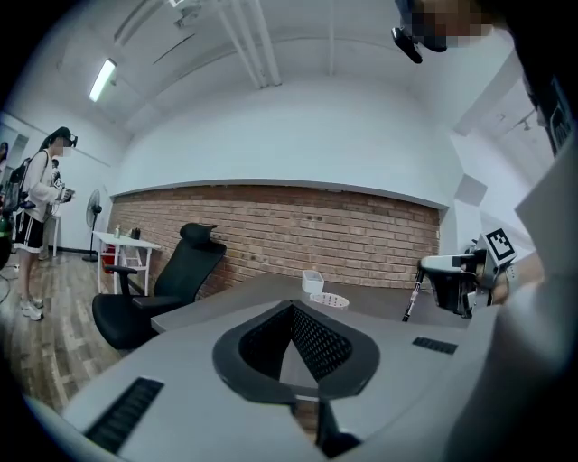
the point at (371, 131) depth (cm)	90
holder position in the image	(328, 300)
